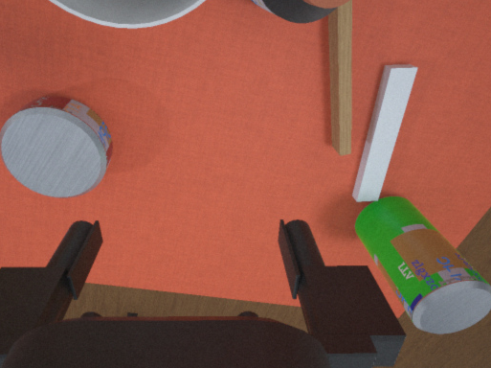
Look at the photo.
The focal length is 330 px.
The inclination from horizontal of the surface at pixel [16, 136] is 0 deg.
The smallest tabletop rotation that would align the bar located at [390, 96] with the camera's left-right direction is 88 deg.
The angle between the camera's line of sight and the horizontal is 56 deg.
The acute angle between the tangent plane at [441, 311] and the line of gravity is 90 deg.
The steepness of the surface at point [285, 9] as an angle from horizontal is 61 deg.
